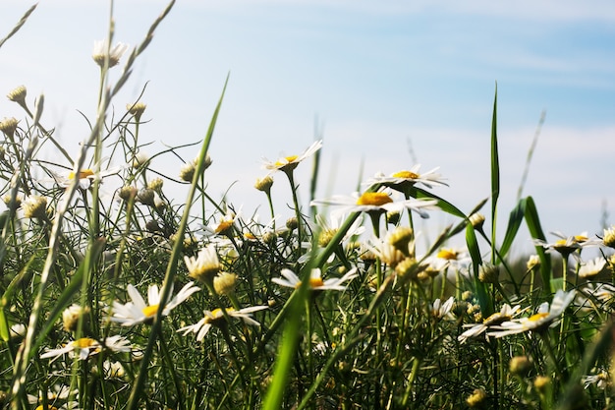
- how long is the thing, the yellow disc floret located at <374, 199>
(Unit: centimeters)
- 1.2 cm
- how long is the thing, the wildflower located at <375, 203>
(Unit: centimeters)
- 4.0 cm
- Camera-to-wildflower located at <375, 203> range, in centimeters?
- 37.3 cm
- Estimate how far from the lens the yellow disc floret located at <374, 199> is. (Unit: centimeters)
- 37.4 cm
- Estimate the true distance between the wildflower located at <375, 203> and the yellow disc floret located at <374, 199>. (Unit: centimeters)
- 0.2 cm
